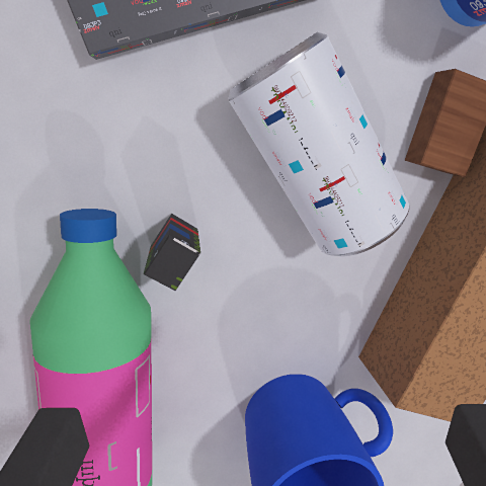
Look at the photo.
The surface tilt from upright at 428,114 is 0°.
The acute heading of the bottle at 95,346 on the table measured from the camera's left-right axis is 87°.
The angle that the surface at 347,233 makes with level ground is 31°.
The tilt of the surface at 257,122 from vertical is 32°.
